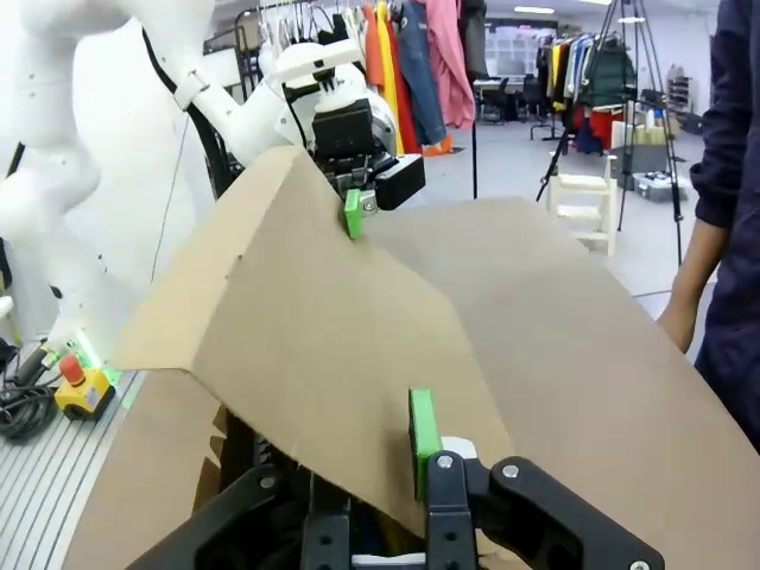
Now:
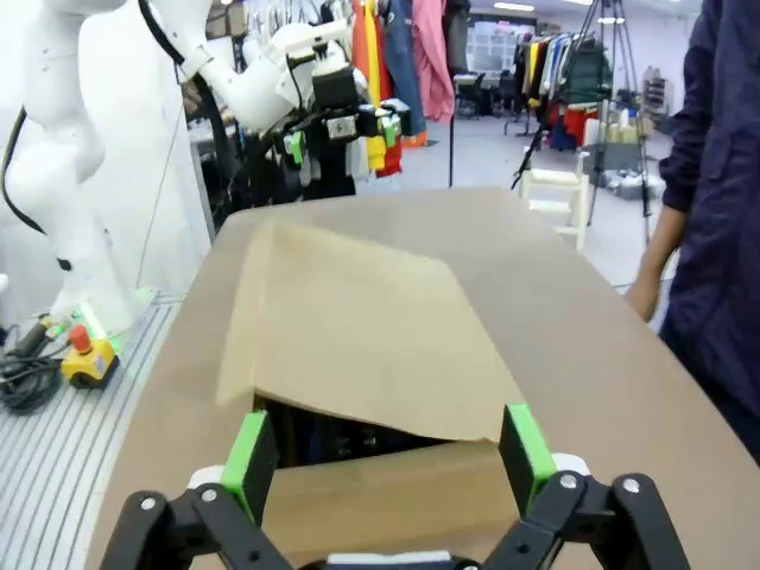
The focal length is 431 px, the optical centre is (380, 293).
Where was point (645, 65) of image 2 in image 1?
[668, 64]
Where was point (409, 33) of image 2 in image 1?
[424, 38]
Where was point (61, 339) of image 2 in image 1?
[57, 367]
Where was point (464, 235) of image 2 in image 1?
[478, 254]
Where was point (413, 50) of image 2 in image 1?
[430, 56]
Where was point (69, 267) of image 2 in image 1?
[60, 295]
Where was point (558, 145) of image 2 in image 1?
[585, 148]
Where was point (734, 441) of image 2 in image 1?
out of view
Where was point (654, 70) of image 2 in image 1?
[677, 69]
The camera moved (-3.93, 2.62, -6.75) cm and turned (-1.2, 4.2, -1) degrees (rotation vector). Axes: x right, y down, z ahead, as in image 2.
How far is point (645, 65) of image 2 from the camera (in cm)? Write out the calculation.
Same point in image 1: (668, 64)
Lens distortion: too large to triangulate
Depth by eye ≈ 460.7 cm
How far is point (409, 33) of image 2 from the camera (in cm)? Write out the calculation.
Same point in image 1: (424, 38)
Lens distortion: too large to triangulate
Depth by eye ≈ 158.4 cm
